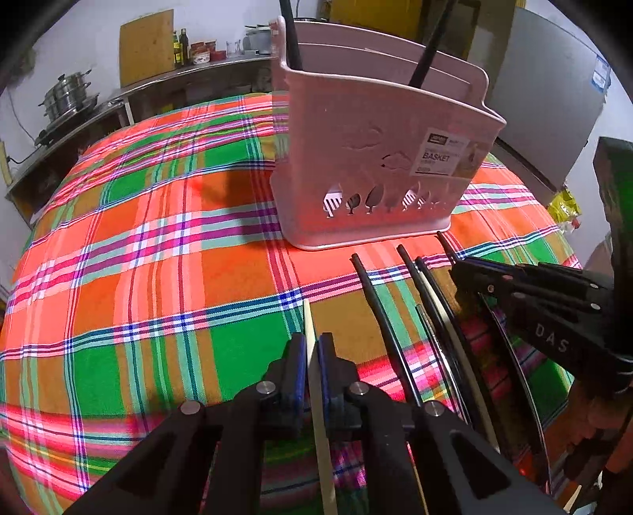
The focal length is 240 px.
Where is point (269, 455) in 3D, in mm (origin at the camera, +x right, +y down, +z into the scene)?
(-21, 86, 93)

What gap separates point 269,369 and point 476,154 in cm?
17.6

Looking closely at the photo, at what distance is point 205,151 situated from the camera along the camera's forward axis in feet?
0.682

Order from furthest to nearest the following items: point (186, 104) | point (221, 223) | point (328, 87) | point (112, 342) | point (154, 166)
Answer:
1. point (186, 104)
2. point (154, 166)
3. point (221, 223)
4. point (112, 342)
5. point (328, 87)

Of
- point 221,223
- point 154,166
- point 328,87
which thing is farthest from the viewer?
point 154,166

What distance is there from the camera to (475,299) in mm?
148

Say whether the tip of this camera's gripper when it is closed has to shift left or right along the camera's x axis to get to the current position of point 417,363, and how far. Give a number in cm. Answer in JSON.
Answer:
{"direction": "right", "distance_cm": 6.0}

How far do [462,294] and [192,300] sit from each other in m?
0.178

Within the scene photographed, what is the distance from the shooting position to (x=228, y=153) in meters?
0.206

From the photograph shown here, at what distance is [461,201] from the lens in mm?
212

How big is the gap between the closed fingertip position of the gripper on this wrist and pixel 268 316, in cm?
2.8

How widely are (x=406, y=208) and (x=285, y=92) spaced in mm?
110

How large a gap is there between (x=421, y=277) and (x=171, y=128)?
373mm

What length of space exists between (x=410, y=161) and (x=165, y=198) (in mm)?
187

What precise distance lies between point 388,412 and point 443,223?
0.168 m

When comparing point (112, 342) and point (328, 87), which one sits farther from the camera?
point (112, 342)

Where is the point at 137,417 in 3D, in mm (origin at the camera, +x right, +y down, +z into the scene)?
(-96, 77, 90)

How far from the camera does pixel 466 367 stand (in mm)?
120

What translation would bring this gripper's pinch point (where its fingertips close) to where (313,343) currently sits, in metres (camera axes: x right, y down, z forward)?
(0.000, -0.001, -0.008)

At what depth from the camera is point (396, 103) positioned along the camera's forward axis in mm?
85

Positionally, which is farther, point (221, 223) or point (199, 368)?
point (221, 223)

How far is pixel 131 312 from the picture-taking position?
0.388 ft

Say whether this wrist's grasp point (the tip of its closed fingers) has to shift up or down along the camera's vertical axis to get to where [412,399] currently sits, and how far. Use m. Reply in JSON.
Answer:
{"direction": "down", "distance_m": 0.031}

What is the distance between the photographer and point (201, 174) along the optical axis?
0.188 metres

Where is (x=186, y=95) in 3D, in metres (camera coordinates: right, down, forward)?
(-0.725, -1.029, 0.950)

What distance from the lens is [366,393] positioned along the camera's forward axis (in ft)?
0.248
